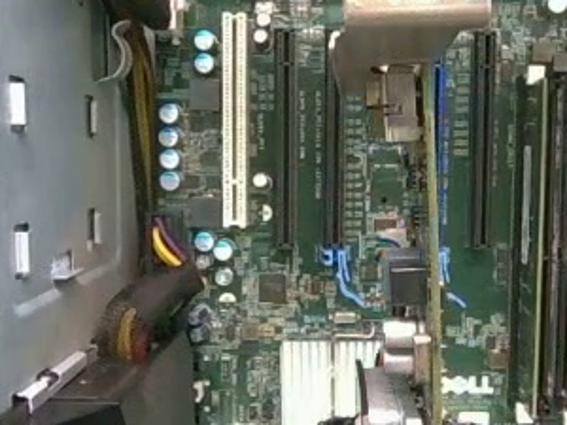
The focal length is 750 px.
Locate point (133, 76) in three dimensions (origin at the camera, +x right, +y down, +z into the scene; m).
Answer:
(-0.057, -0.052, 0.295)

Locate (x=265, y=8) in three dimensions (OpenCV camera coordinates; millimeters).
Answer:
(-7, -84, 308)

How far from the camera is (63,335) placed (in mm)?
231

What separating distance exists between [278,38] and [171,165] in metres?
0.07

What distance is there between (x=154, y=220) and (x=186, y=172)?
0.03 metres

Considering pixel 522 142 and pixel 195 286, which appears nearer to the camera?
pixel 195 286

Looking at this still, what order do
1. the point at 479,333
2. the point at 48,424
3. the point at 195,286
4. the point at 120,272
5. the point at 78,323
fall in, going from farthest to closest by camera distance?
1. the point at 479,333
2. the point at 120,272
3. the point at 195,286
4. the point at 78,323
5. the point at 48,424

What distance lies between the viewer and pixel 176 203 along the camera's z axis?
31.6cm

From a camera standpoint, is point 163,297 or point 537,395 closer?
point 163,297

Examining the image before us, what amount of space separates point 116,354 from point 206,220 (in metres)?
0.08

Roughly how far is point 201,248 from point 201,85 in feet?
0.22

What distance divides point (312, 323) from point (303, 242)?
3.5 cm

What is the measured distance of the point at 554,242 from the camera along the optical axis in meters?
0.31

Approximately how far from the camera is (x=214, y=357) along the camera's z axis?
320 millimetres

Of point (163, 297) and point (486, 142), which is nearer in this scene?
point (163, 297)

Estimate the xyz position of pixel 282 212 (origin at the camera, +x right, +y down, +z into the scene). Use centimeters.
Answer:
(0.0, 0.0, 30.6)

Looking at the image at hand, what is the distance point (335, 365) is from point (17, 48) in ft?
0.59

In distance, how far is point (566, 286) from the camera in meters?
0.31

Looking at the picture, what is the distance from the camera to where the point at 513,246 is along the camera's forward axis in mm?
309

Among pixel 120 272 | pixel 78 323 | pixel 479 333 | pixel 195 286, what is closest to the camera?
pixel 78 323

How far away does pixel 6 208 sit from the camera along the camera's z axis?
19.2 cm

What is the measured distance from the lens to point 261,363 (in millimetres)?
319

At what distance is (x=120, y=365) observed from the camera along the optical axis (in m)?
0.24
